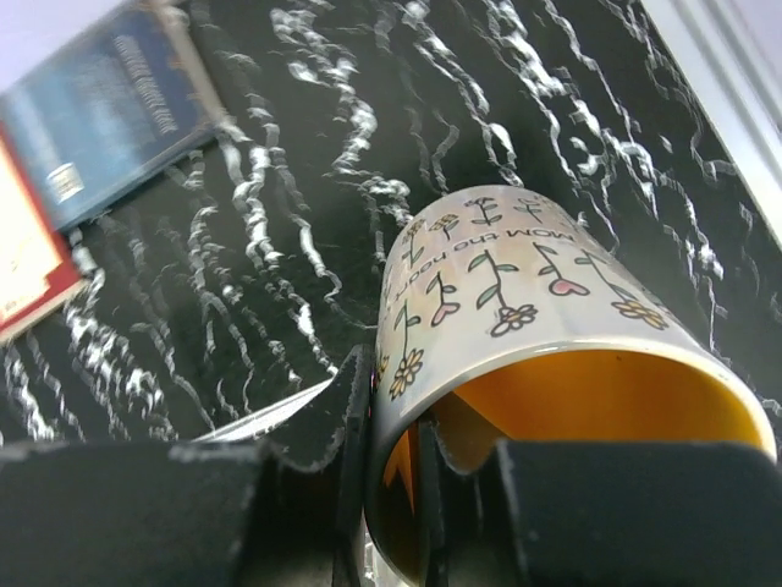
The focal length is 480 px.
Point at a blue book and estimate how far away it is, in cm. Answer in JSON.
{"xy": [124, 100], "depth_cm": 46.0}
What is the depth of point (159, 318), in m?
0.476
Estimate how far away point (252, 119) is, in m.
0.457
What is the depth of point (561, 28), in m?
0.404
